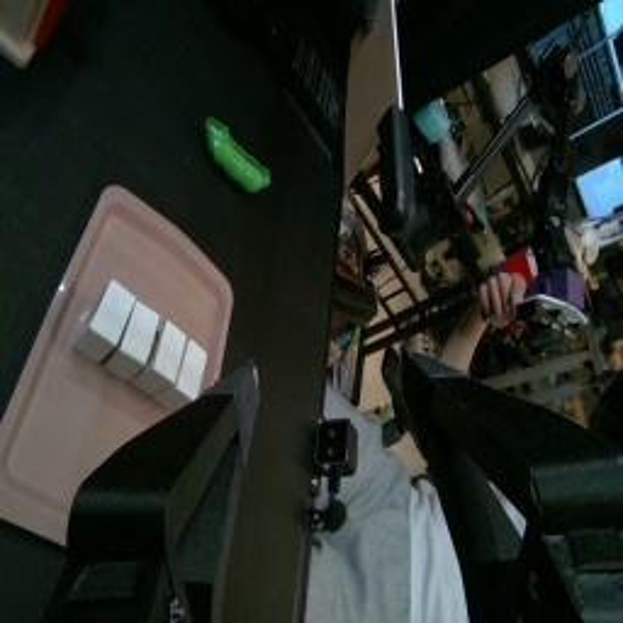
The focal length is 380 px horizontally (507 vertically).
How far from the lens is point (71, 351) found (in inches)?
11.56

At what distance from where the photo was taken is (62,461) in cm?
27.2

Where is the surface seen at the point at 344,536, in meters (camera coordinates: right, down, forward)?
(0.063, 0.323, 0.741)

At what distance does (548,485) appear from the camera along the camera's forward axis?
0.072m

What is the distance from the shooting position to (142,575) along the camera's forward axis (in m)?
0.068

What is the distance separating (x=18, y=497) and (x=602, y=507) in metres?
0.312

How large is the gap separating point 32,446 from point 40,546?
0.164ft

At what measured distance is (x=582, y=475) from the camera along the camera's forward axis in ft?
0.236

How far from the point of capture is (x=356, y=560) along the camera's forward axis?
73.5 cm

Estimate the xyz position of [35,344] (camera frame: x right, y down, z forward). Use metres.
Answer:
(-0.203, 0.016, 0.276)

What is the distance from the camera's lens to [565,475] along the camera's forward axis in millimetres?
72

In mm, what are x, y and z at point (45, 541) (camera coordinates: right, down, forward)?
(-181, 115, 256)

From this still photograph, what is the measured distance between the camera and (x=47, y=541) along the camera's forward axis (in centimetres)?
25.7

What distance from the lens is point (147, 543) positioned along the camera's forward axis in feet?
0.225

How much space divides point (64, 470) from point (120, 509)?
253mm
